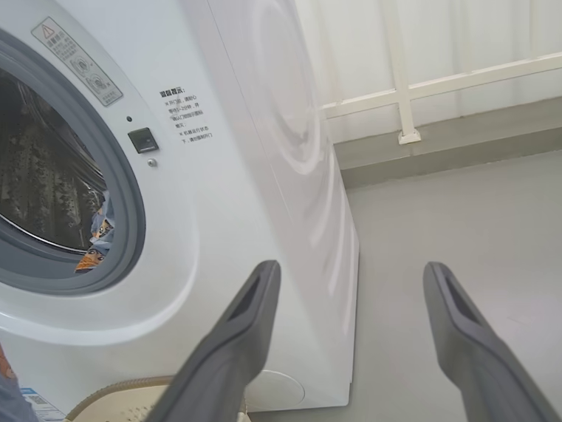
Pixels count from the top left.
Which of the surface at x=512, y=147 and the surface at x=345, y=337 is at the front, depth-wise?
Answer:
the surface at x=345, y=337
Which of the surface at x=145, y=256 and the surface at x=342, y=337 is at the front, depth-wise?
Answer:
the surface at x=145, y=256
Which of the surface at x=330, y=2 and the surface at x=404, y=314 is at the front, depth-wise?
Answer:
the surface at x=404, y=314
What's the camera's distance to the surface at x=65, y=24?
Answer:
0.341 meters
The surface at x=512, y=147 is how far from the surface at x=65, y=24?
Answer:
1.109 meters
